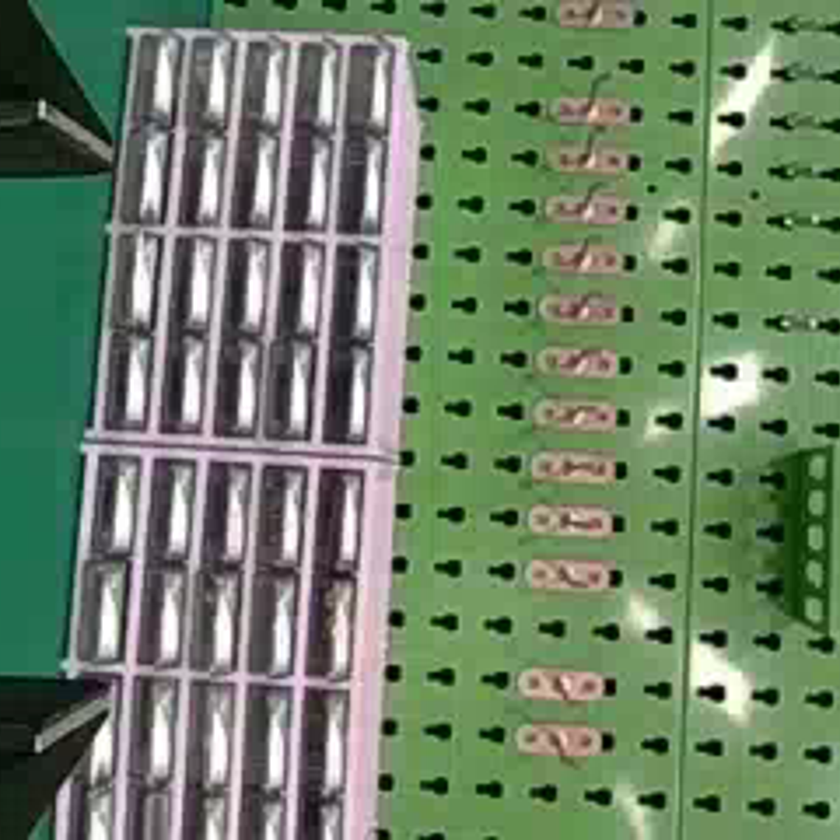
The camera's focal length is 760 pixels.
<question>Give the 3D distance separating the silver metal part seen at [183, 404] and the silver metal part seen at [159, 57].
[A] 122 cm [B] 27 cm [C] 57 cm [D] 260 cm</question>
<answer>[B] 27 cm</answer>
